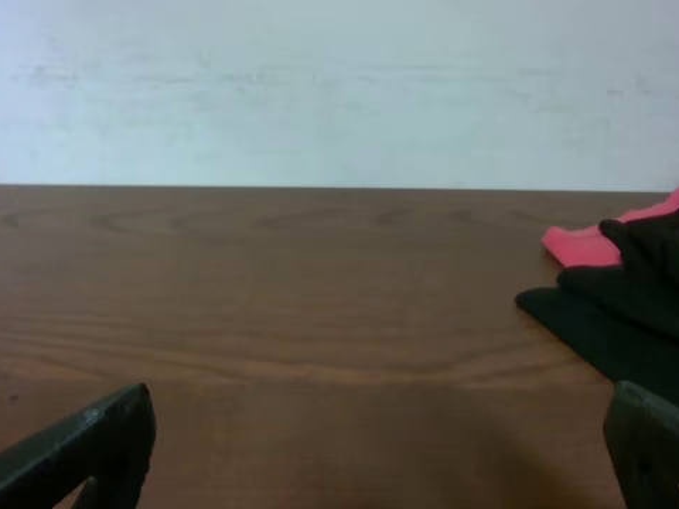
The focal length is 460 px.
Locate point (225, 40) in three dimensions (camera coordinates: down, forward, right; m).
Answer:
(-0.240, 0.522, -0.126)

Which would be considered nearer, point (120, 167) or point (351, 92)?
point (351, 92)

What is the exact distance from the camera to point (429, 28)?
0.497 m

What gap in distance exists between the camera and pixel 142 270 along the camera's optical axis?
458mm

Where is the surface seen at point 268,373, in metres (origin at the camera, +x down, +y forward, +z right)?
(0.086, 0.335, -0.050)

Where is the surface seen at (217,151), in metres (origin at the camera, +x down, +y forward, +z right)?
(-0.130, 0.595, -0.153)

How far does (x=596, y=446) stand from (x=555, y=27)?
1.421ft

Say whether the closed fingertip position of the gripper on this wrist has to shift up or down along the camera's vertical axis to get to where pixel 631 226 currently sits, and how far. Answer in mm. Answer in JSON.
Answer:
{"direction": "up", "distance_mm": 62}

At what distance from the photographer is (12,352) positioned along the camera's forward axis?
0.367 meters

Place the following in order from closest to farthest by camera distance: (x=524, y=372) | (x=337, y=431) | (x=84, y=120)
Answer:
(x=337, y=431), (x=524, y=372), (x=84, y=120)

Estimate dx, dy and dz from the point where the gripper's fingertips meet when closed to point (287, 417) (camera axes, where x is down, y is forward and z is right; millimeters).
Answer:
(71, 206, -40)

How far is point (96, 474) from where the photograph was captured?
0.278ft

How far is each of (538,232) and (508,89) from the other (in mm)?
172

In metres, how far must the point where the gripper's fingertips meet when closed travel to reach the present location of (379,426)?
0.211

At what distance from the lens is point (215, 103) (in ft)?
1.847

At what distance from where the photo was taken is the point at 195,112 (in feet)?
1.873

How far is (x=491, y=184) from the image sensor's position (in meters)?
0.584

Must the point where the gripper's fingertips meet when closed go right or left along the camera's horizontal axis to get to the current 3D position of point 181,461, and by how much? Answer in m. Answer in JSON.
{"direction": "left", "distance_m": 0.100}

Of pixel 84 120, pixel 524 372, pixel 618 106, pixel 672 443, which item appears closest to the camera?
pixel 672 443

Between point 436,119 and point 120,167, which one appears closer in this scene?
point 436,119

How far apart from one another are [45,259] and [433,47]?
0.466 meters

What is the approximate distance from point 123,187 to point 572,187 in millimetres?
596

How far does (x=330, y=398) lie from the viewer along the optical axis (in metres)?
0.313

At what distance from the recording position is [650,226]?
0.432 m

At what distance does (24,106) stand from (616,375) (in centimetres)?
70.0

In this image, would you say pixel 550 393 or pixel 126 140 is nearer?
pixel 550 393

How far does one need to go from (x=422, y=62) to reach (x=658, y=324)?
1.188ft
